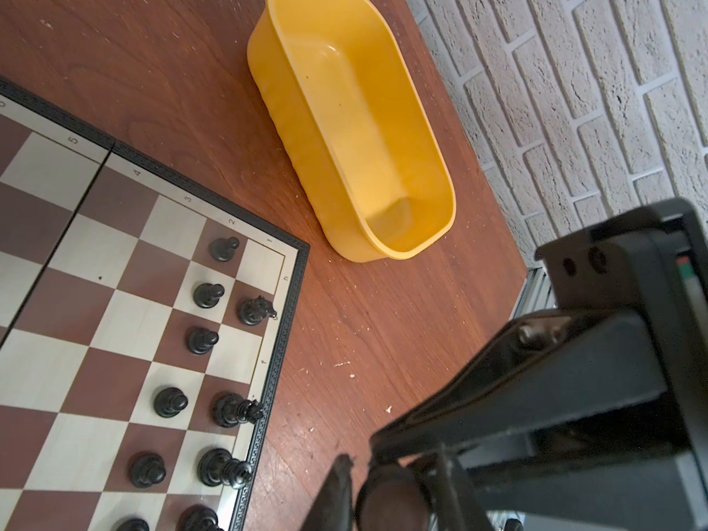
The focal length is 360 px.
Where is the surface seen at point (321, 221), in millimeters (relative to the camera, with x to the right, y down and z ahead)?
(-28, -38, 345)

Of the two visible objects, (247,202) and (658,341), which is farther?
(247,202)

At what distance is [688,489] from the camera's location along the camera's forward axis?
8.0 centimetres

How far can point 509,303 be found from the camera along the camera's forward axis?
57.4 cm

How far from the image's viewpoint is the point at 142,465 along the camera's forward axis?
8.37 inches

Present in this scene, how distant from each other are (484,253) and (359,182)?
0.868 ft

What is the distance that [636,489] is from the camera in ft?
0.27

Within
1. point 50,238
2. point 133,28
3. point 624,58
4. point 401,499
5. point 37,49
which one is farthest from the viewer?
point 624,58

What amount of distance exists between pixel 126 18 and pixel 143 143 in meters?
0.09

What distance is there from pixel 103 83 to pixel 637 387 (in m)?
0.33

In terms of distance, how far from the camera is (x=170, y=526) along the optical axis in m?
0.22

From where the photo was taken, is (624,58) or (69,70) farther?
(624,58)

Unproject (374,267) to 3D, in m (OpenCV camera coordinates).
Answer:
(0.025, 0.003, 0.393)

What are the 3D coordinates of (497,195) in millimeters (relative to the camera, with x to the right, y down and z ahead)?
(284, -128, 679)

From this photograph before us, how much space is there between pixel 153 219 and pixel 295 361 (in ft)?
0.47

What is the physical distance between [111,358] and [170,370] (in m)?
0.03

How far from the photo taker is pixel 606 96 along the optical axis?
0.50 metres

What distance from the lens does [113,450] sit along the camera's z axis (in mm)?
212

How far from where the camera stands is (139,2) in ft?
0.96

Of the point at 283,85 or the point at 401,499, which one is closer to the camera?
the point at 401,499

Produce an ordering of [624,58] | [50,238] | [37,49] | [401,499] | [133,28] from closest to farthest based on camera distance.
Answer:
[401,499] → [50,238] → [37,49] → [133,28] → [624,58]

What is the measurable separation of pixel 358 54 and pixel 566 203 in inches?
17.48

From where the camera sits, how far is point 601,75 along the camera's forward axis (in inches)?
19.40
